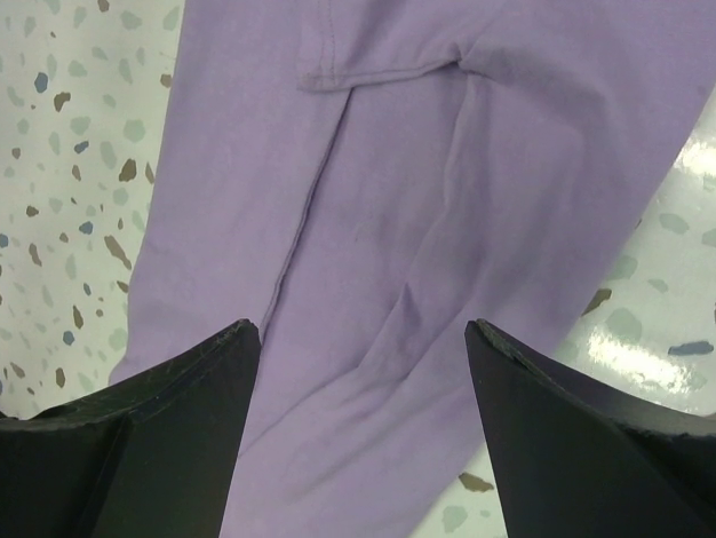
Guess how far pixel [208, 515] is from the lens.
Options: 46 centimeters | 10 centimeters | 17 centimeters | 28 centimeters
10 centimeters
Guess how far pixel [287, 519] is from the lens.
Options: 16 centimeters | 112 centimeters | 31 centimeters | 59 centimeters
31 centimeters
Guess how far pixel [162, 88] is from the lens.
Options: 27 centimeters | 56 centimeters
27 centimeters
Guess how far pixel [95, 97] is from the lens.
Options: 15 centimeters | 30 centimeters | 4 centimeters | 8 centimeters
30 centimeters
